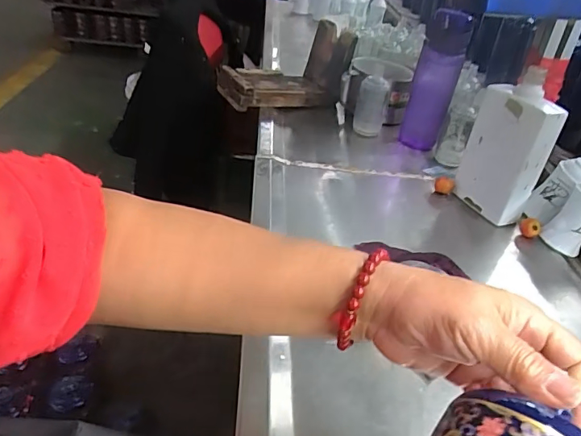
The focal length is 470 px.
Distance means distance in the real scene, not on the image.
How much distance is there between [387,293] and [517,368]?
7.7cm

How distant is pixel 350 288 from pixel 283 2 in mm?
1768

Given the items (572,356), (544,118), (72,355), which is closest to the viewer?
(572,356)

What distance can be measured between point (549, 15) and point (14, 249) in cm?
63.9

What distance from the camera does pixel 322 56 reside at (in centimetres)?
100.7

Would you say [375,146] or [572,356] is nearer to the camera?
[572,356]

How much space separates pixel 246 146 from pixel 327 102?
1.639 feet

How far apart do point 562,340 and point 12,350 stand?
0.304 metres

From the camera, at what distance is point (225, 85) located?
0.933 metres

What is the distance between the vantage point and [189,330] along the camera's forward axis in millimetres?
325

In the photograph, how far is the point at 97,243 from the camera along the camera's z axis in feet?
0.946

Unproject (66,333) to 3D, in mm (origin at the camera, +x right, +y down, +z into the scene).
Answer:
(-137, 71, 299)

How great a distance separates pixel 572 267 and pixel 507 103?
9.31 inches

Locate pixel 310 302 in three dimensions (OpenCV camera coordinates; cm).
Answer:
(1.2, 5.1, 28.5)

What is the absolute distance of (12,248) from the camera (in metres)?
0.255

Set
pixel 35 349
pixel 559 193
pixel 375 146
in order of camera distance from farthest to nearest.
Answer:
1. pixel 375 146
2. pixel 559 193
3. pixel 35 349

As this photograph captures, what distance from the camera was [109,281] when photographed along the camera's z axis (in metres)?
0.303

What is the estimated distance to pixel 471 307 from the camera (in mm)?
250

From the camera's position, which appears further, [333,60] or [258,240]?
[333,60]

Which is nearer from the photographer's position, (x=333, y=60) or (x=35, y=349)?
(x=35, y=349)

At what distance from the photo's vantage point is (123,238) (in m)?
0.297

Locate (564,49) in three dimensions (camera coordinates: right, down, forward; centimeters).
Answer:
(37.5, -23.0, 63.2)

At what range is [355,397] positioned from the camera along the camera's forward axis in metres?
0.402
